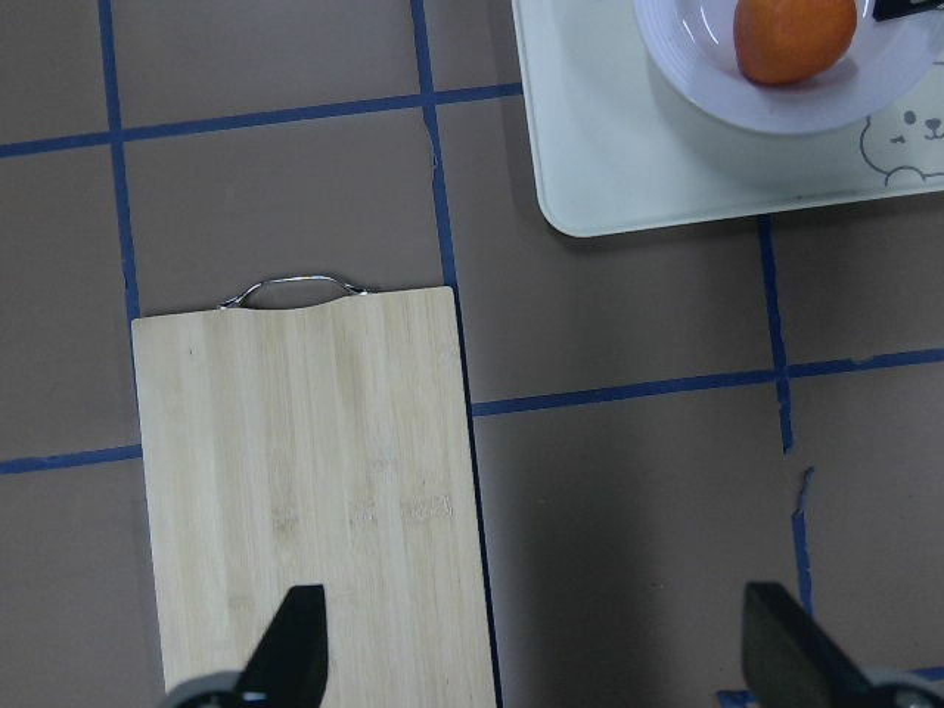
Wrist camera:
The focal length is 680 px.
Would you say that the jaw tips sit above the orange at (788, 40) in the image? no
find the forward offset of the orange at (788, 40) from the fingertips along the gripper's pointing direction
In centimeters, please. 32.1 cm
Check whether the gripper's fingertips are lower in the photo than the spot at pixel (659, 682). no
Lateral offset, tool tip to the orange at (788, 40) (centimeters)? 19.2 cm right
